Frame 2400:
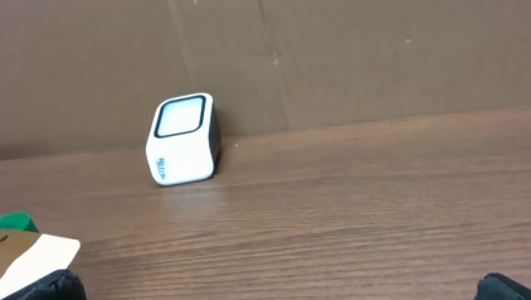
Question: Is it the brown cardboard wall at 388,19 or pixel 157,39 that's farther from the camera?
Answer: pixel 157,39

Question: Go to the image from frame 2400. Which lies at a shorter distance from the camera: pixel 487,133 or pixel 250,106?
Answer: pixel 487,133

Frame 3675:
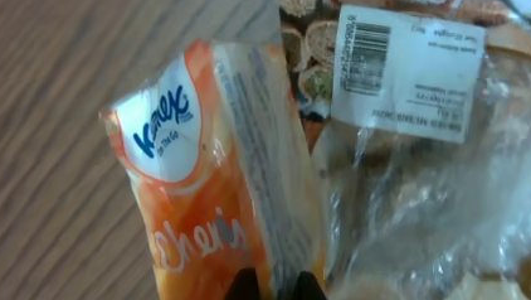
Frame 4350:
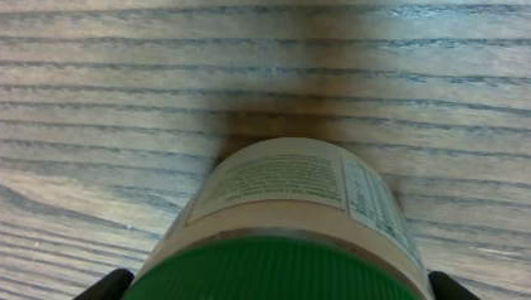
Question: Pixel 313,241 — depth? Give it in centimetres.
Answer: approximately 7.0cm

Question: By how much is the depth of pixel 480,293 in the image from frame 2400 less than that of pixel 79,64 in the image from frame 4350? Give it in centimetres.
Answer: 3.9cm

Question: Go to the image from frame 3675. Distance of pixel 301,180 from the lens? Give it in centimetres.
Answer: approximately 9.8cm

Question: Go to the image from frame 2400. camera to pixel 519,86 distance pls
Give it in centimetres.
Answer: approximately 54.2cm

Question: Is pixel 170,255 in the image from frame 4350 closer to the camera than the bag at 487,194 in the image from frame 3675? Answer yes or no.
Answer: yes

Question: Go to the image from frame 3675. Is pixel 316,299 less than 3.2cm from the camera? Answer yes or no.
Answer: no

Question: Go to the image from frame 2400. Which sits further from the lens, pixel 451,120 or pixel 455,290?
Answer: pixel 451,120

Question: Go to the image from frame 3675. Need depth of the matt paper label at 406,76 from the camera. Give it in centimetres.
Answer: approximately 13.8cm

